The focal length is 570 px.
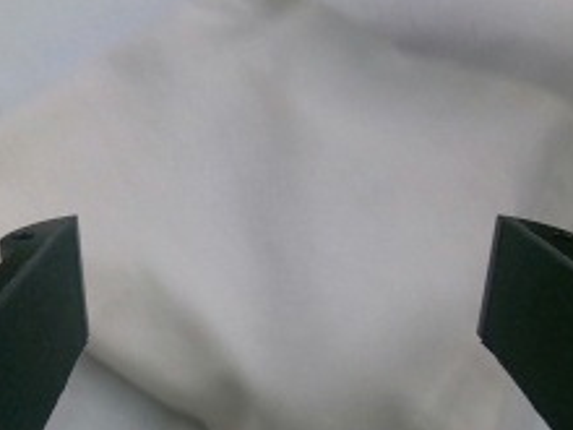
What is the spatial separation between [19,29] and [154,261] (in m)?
0.17

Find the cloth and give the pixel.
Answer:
(295,233)

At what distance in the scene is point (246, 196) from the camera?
195 mm

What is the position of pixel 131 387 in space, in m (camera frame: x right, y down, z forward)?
(-0.042, 0.047, 0.149)

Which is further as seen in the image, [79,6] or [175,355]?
[79,6]

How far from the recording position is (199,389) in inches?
5.60

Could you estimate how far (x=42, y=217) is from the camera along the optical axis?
0.597ft

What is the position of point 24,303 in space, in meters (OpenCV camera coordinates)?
(-0.037, 0.013, 0.077)

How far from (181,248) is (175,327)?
29 mm

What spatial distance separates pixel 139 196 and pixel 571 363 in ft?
0.47

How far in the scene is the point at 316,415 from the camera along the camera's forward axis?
0.451 feet

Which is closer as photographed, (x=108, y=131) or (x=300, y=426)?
(x=300, y=426)

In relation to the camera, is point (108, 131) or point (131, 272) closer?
point (131, 272)

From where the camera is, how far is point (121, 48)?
0.833 feet

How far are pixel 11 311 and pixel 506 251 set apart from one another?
0.08m

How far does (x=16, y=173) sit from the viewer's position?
19.5 cm

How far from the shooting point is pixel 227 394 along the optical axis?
14.1 cm

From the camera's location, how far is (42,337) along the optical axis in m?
0.08
